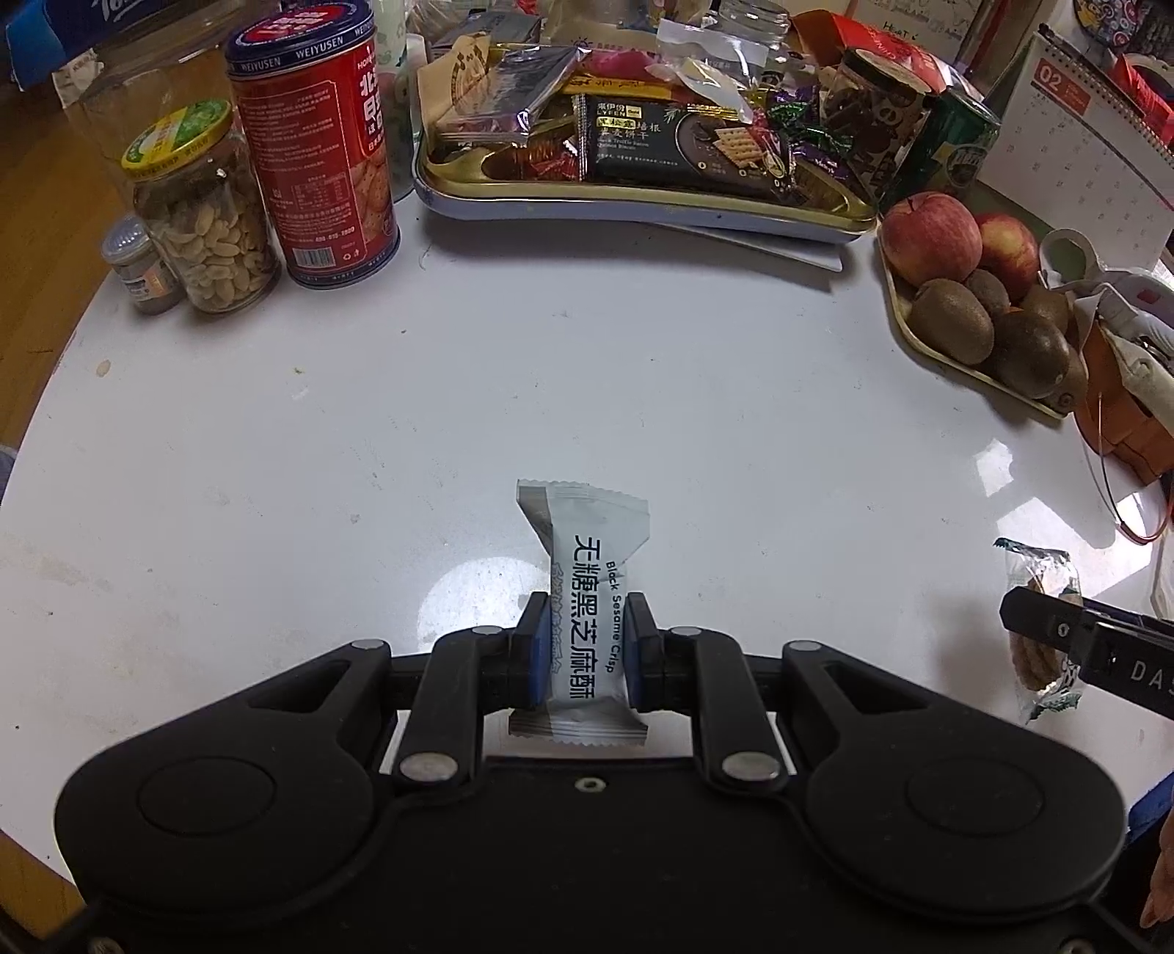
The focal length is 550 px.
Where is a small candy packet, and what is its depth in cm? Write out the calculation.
Location: (588, 531)
Endpoints: (577, 742), (586, 485)
Span in the image = √((586 − 577)² + (742 − 485)²) = 257 px
Actual span ≈ 6.5 cm
Distance = focal length × actual span ÷ span in the image = 550 × 6.5 ÷ 257 = 13.9 cm
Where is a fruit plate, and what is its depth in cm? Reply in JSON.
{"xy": [899, 289], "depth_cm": 31.6}
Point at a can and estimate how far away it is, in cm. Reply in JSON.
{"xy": [303, 78], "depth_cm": 15.4}
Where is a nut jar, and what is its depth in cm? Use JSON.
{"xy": [197, 197], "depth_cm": 18.2}
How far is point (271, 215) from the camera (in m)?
0.224
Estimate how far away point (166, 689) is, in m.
0.165
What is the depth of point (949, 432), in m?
0.276
